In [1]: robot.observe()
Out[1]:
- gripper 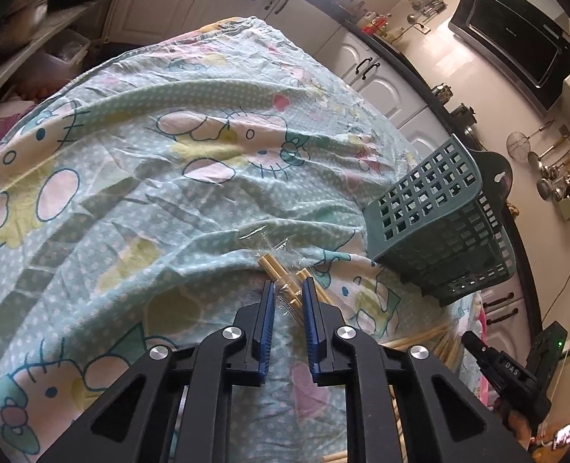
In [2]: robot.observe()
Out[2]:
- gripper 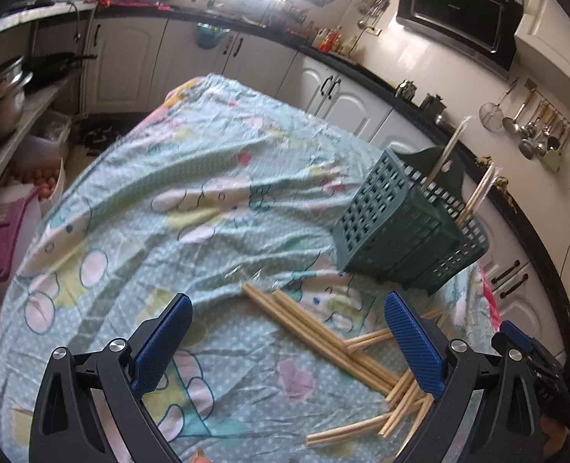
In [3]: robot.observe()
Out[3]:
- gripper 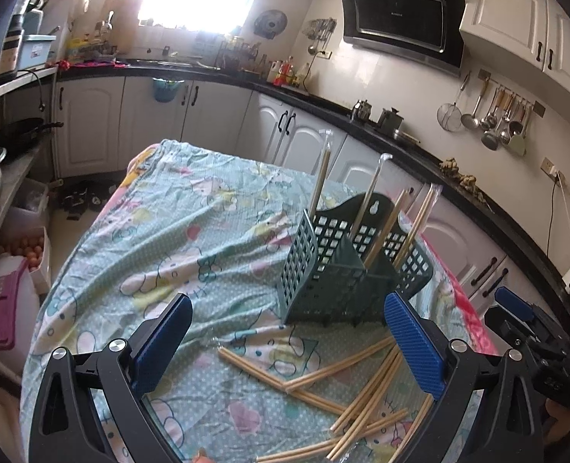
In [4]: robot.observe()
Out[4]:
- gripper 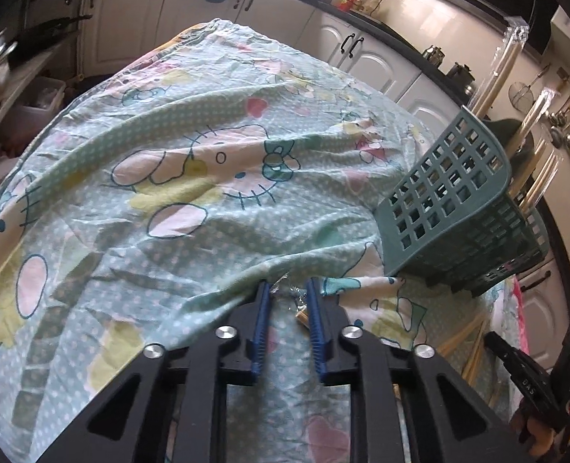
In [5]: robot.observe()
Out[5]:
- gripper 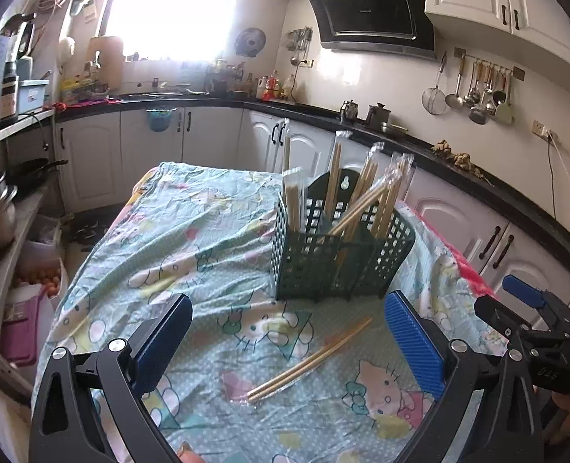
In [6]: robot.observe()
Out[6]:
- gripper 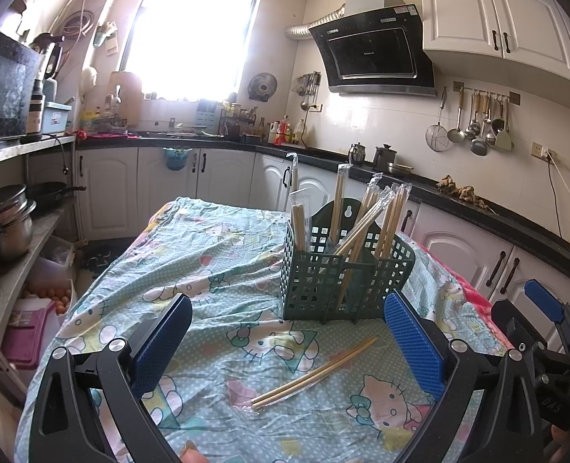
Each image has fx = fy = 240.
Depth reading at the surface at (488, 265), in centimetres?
55.7
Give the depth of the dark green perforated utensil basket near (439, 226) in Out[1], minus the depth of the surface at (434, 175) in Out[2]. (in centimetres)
-7.1
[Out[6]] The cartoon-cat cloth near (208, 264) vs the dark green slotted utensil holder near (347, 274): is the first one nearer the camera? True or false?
false
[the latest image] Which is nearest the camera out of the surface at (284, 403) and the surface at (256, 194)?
surface at (284, 403)
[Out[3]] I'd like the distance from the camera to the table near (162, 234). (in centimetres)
29.8
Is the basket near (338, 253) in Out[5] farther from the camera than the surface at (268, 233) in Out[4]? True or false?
true
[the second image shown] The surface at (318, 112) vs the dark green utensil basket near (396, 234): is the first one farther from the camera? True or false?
true
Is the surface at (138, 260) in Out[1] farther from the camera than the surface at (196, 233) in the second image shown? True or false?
false
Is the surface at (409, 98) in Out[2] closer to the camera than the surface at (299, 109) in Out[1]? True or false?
false
